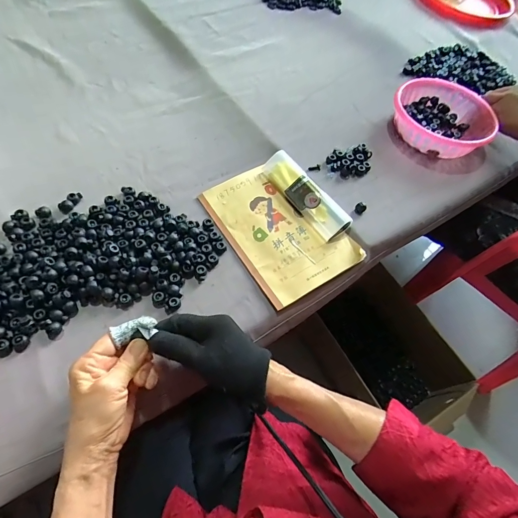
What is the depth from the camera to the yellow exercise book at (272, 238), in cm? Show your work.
Opposite edges: (244, 172), (322, 284)
Real size across the view ≈ 18.9 cm
Size in pixels = √((322 - 244)² + (284 - 172)²) = 136 px
Focal length ≈ 340 px
Depth = focal length × real size / size in pixels = 340 × 18.9 / 136 = 47.2 cm
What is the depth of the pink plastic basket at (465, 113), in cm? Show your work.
Opposite edges: (393, 121), (498, 121)
Real size across the view ≈ 17.7 cm
Size in pixels = 498 - 393 = 105 px
Depth = focal length × real size / size in pixels = 340 × 17.7 / 105 = 57.3 cm
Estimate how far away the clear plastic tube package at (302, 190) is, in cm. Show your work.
Opposite edges: (269, 159), (341, 232)
Real size across the view ≈ 14.9 cm
Size in pixels = √((341 - 269)² + (232 - 159)²) = 103 px
Depth = focal length × real size / size in pixels = 340 × 14.9 / 103 = 49.2 cm
